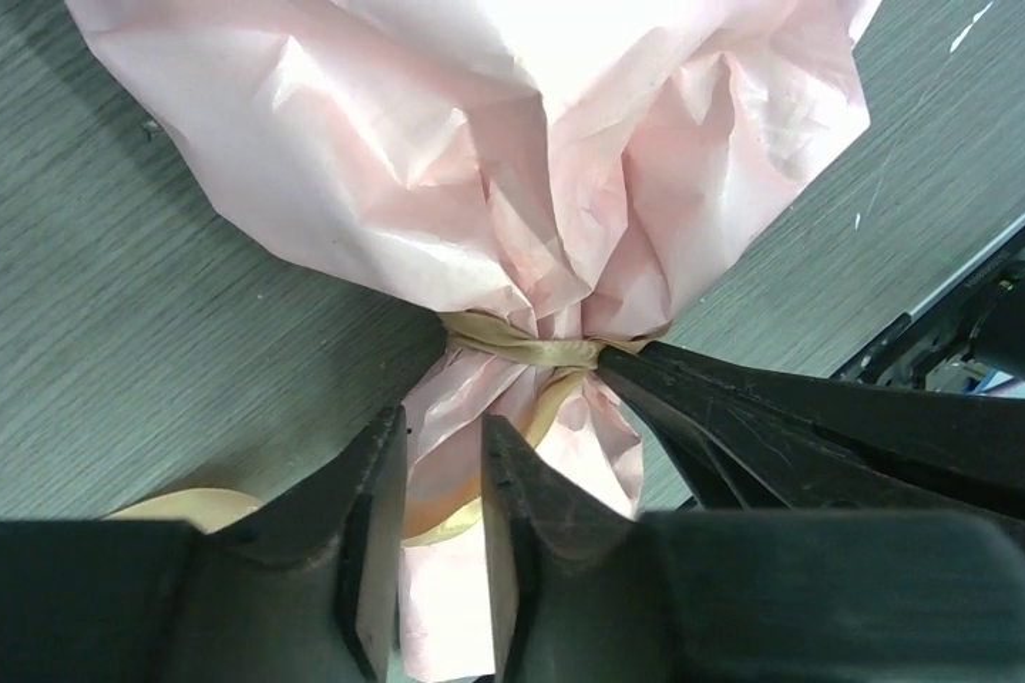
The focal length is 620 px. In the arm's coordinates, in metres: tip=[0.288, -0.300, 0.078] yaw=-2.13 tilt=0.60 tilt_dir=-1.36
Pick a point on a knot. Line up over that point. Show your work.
Knot: at (531, 346)
Where the gripper would land: (356, 323)
Error right in the picture ≈ 0.031 m
Error up in the picture ≈ 0.010 m (measured parallel to the ground, though from here the point appears below the landing spot)
Picture right, in the arm's axes = (cos(yaw), sin(yaw)) = (cos(-2.13), sin(-2.13)) = (-0.531, -0.848)
Picture up, in the arm's axes = (-sin(yaw), cos(yaw)) = (0.848, -0.531)
Move = error right · picture right + error up · picture up = 0.031 · (-0.531, -0.848) + 0.010 · (0.848, -0.531) = (-0.008, -0.032) m
Target = tip + move = (0.288, -0.300) + (-0.008, -0.032) = (0.280, -0.332) m
Length of the move = √((-0.008)² + (-0.032)²) = 0.033 m
Lined up before the move (within 0.02 m)? 0.033 ≥ 0.02, so no
